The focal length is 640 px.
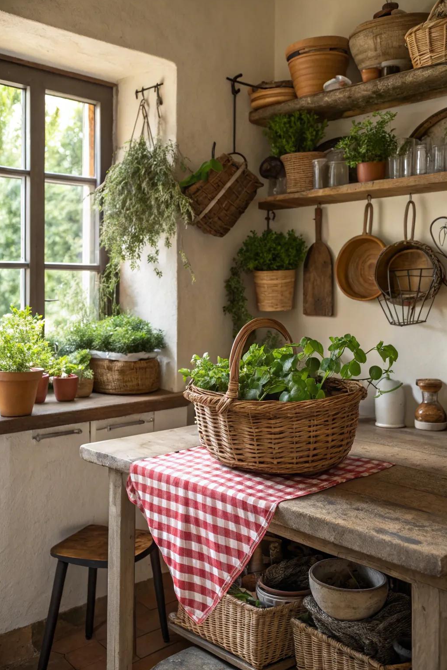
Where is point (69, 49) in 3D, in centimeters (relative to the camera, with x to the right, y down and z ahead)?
(-65, -120, 267)

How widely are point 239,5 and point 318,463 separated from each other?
235 cm

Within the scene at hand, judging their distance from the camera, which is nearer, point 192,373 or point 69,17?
point 192,373

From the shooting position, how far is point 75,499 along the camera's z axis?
2.53 meters

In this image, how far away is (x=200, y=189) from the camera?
2736 millimetres

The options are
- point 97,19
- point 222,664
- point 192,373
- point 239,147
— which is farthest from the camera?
point 239,147

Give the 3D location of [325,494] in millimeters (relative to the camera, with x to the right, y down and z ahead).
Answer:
(247, 386, 1536)

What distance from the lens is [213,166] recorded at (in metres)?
2.71

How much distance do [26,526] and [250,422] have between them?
4.11 ft

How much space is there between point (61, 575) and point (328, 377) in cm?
120

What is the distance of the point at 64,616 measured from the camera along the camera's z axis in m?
2.52

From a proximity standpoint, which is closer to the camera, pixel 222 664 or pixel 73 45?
pixel 222 664

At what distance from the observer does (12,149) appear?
2761mm

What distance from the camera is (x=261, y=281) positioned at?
3.00 metres

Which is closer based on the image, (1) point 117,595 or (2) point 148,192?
(1) point 117,595

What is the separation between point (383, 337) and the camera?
276 cm

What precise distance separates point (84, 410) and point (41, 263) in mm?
767

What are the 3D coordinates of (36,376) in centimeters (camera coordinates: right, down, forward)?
(-69, 15, 234)

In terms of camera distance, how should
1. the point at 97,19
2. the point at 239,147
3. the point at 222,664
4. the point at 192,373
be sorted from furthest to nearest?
the point at 239,147 → the point at 97,19 → the point at 222,664 → the point at 192,373

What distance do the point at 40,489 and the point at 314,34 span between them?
2357mm

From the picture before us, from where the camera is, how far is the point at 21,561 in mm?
2362

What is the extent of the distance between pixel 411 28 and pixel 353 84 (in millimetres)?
288

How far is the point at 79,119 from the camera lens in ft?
9.78
